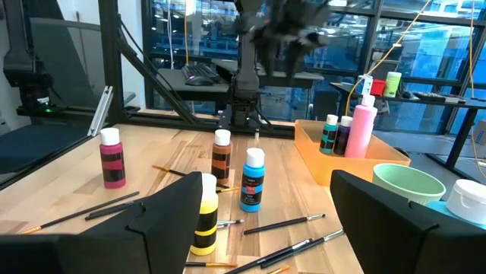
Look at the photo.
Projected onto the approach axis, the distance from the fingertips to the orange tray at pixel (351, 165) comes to 0.327 m.
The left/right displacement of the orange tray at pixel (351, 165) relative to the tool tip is 0.188 m right.
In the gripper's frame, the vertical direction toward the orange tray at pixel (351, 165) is down.
